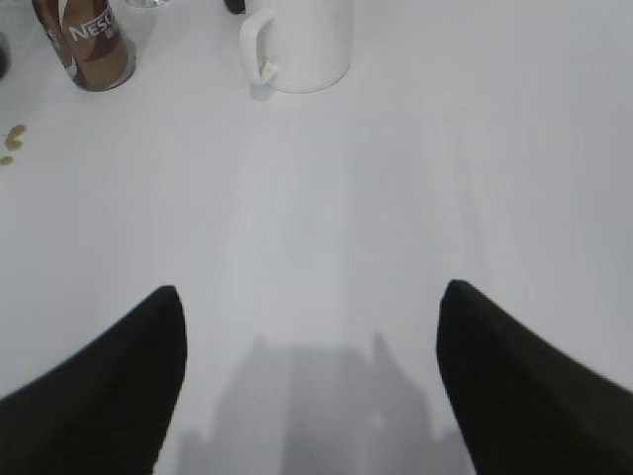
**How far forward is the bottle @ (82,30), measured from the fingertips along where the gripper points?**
Roughly 32.5cm.

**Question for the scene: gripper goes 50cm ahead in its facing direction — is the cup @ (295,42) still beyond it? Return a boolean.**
False

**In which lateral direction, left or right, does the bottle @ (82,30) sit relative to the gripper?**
The answer is left.

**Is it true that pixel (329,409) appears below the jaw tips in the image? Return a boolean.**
True.

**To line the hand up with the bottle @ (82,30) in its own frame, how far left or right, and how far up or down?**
Move 17.9cm left and 4.9cm up.

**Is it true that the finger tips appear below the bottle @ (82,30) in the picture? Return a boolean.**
True.

